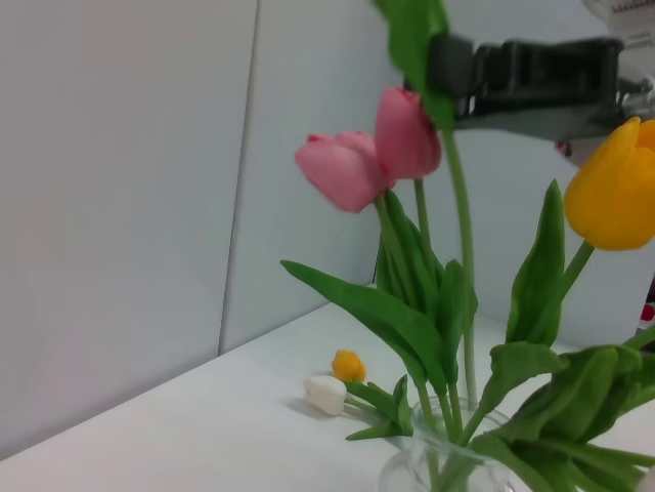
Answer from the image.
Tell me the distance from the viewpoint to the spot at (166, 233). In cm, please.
approximately 61.2 centimetres
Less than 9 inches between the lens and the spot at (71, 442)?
no
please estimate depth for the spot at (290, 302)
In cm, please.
approximately 89.8 centimetres
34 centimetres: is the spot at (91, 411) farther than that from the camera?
yes
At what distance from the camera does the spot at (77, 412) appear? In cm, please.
approximately 56.2 centimetres
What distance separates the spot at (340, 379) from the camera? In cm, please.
approximately 72.1 centimetres
